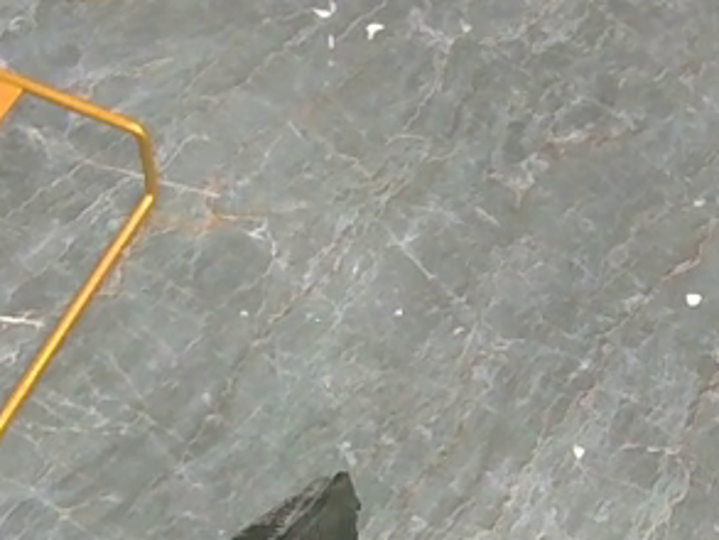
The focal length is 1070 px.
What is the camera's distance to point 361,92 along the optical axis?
1.706ft

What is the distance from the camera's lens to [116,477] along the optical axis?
0.42 metres

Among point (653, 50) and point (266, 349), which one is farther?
point (653, 50)

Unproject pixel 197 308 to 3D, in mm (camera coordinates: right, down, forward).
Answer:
(-63, 16, 457)

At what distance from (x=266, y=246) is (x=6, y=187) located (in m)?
0.10

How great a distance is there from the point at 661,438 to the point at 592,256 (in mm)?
92

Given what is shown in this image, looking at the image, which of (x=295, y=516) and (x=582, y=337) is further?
(x=582, y=337)

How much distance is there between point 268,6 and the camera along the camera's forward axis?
0.54 m

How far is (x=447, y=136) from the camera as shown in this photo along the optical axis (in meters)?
0.51

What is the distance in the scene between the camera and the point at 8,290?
456 mm

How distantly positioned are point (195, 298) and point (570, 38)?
23.6 cm

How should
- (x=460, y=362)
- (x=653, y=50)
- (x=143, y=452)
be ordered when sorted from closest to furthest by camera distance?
(x=143, y=452) < (x=460, y=362) < (x=653, y=50)

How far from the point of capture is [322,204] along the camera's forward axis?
0.49 m

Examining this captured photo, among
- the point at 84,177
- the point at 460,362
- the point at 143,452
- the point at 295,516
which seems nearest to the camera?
the point at 295,516

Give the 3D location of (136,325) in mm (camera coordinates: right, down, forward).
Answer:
(-85, 23, 452)

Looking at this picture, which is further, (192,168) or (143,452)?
(192,168)

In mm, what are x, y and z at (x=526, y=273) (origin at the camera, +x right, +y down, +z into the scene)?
(75, 1, 477)

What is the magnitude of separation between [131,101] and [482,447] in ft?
0.72

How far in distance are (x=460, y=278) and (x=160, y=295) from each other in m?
0.12

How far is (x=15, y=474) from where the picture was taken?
41.8 centimetres

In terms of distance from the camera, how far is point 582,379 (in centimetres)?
45.2

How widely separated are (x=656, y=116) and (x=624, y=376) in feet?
0.49

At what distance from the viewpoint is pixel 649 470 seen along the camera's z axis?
0.43m
